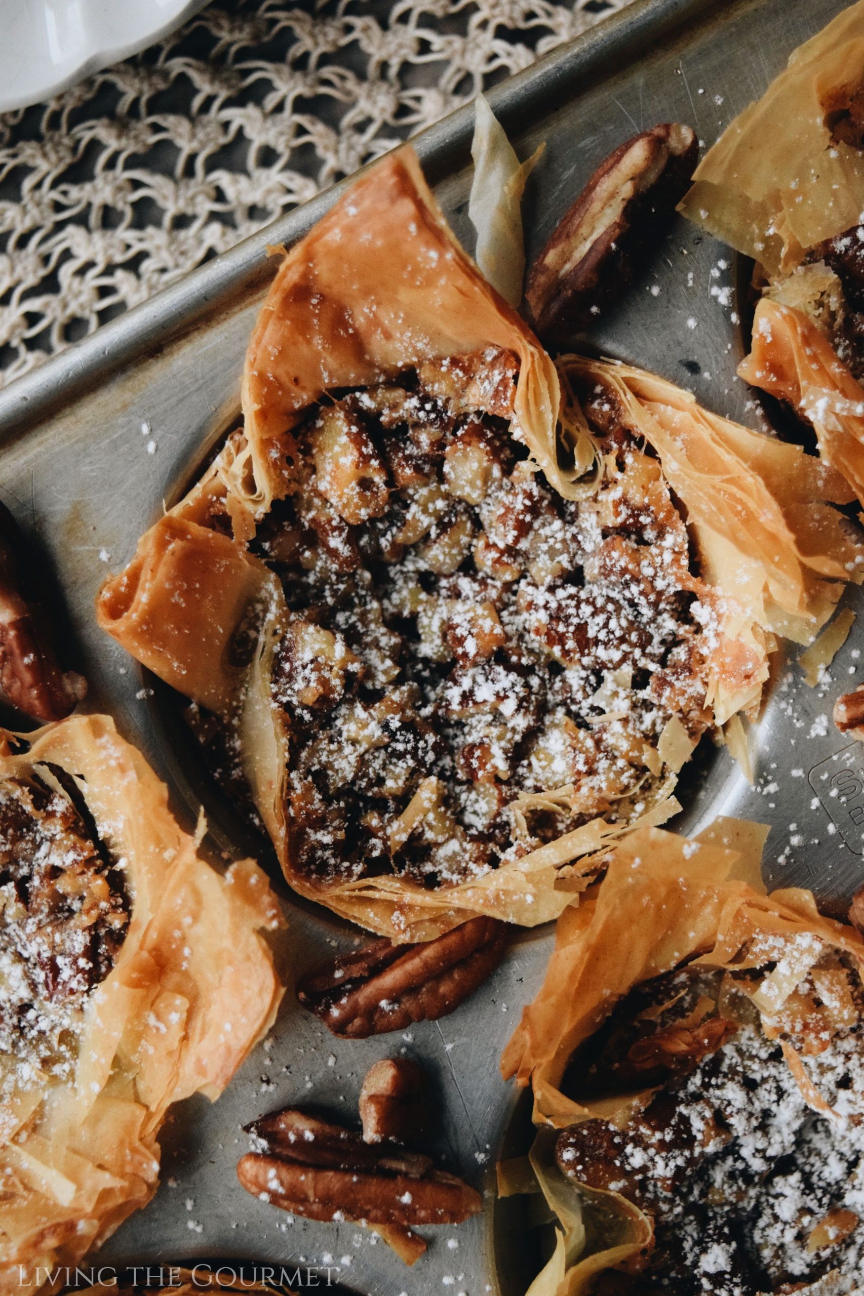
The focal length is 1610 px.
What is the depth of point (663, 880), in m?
0.192
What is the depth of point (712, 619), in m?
0.196
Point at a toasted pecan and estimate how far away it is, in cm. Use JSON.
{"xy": [357, 1194], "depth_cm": 19.2}
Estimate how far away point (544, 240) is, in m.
0.198
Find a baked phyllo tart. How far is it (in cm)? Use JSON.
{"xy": [461, 578], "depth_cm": 20.0}
